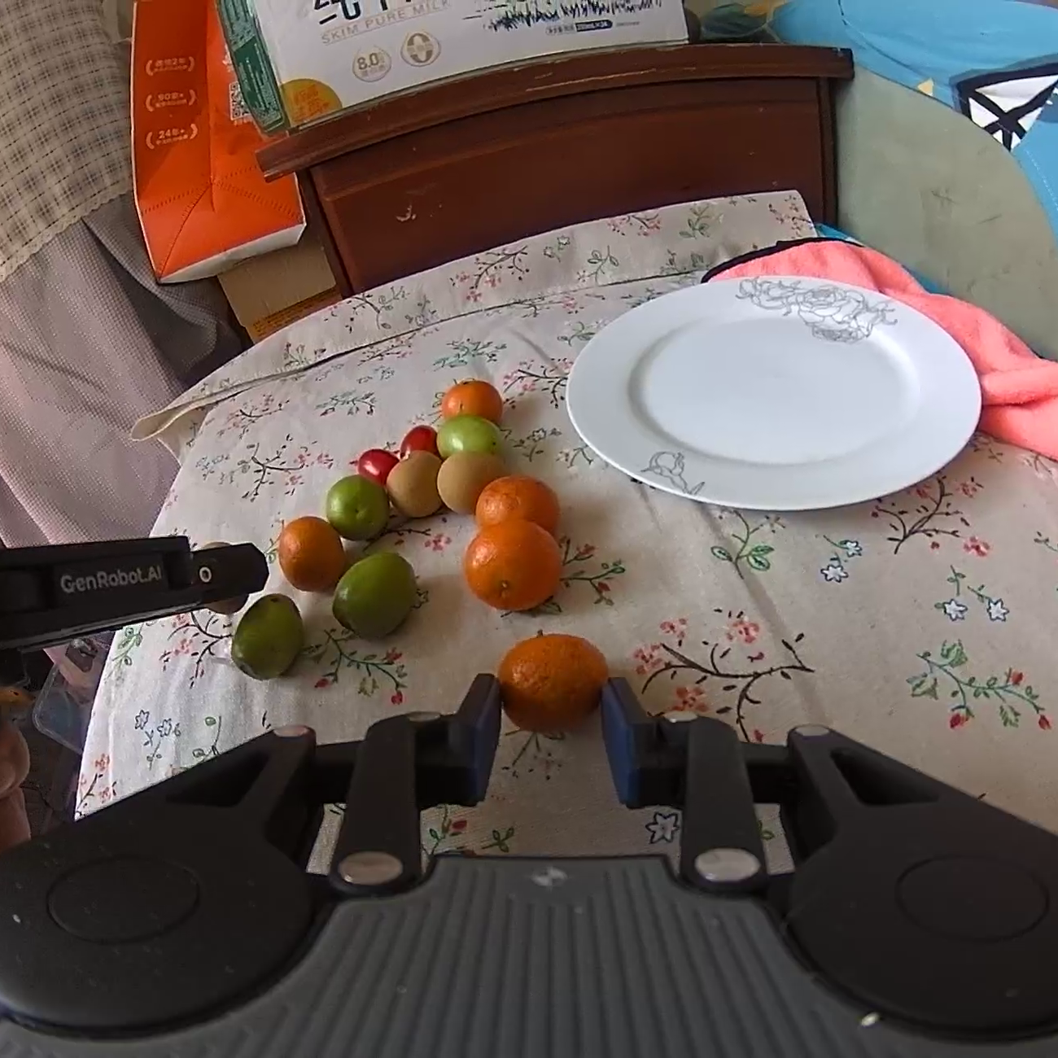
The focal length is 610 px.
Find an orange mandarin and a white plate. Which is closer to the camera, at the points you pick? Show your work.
Orange mandarin: at (551, 679), depth ~ 13.8 cm
White plate: at (771, 400), depth ~ 26.7 cm
Comparison: 13.8 < 26.7
Answer: orange mandarin
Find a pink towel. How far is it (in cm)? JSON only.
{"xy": [1045, 382], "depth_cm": 20.4}
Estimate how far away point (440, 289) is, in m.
0.425
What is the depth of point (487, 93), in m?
0.349
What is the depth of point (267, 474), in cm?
33.1
